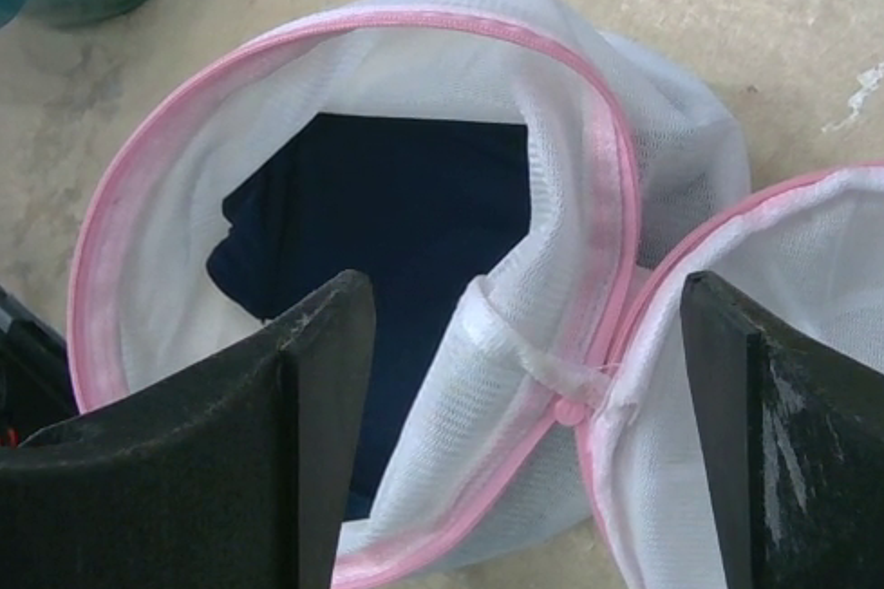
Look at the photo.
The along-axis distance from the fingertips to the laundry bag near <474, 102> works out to 70mm.
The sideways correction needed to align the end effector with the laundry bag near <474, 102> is 15mm left.
